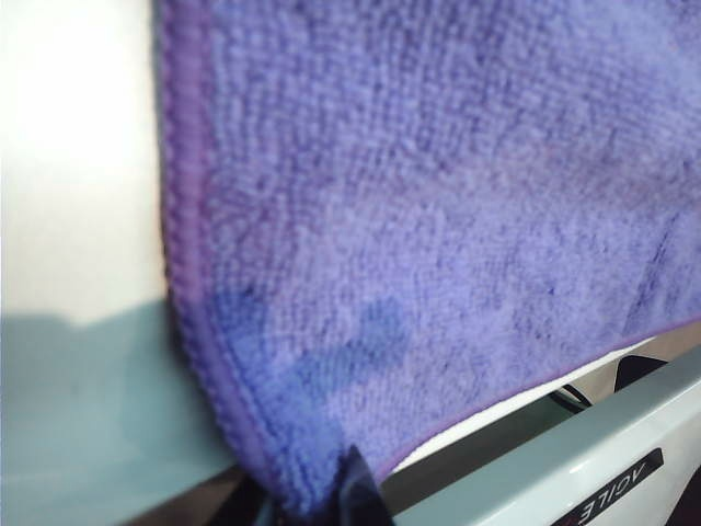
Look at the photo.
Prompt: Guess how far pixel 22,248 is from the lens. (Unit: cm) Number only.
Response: 6.1

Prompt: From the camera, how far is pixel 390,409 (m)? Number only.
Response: 0.116

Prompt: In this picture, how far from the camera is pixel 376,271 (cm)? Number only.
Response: 9.5

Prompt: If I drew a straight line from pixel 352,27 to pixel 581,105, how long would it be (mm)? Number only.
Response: 53

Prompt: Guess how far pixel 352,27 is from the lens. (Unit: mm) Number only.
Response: 68

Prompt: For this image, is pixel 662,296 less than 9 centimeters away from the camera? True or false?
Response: False.

